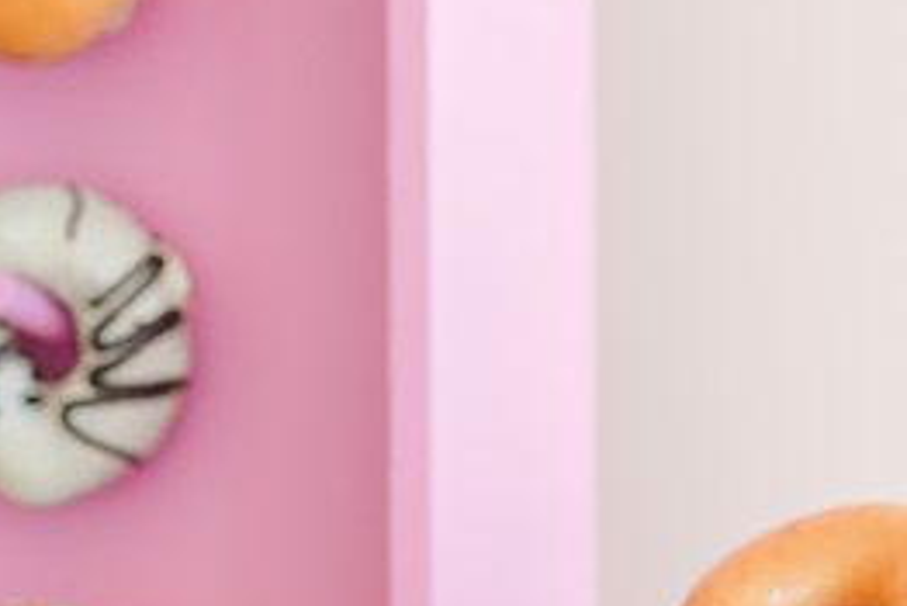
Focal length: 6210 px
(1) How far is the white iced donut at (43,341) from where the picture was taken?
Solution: ~167 centimetres
